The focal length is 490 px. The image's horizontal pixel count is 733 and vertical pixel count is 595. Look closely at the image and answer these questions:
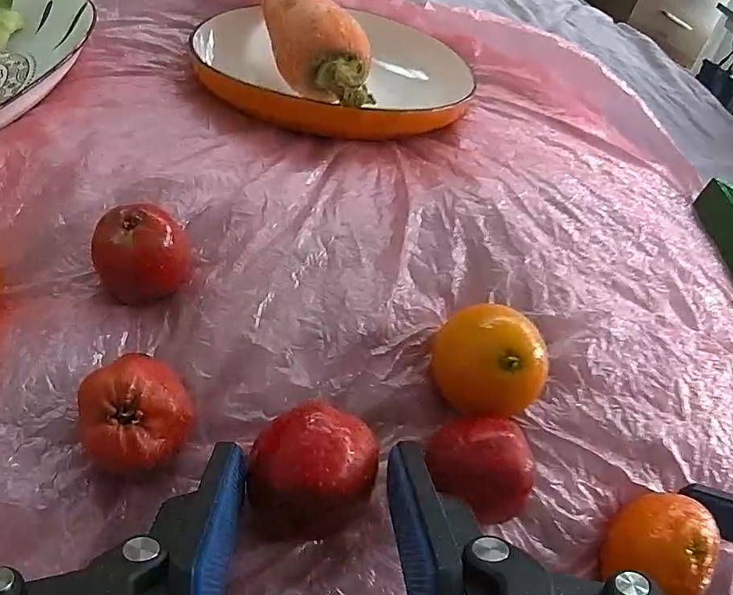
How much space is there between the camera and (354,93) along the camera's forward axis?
0.213 m

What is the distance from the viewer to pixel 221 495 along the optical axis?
91 millimetres

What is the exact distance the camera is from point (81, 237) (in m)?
0.152

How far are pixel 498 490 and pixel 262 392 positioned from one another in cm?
7.2

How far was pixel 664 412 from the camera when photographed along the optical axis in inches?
6.47

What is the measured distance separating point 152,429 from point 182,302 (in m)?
0.053

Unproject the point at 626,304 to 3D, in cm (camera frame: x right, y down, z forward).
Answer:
(11.3, 0.1, 19.3)

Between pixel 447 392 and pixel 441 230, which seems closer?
pixel 447 392

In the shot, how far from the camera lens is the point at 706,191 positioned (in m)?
0.302

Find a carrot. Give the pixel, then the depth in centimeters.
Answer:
(309,20), 22.1 centimeters

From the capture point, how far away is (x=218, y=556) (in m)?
0.081

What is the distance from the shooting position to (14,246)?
5.58 inches

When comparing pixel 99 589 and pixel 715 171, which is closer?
pixel 99 589

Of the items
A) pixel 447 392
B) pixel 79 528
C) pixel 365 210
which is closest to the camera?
pixel 79 528

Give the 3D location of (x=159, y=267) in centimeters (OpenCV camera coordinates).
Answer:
(-6.1, -1.0, 13.8)

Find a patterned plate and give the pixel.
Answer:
[54, 29]

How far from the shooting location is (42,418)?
0.110 metres

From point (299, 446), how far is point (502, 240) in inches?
4.84

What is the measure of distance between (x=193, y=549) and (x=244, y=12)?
324 mm

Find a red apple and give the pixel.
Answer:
[311,469]

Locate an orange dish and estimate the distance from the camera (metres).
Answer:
[332,109], 0.215 metres
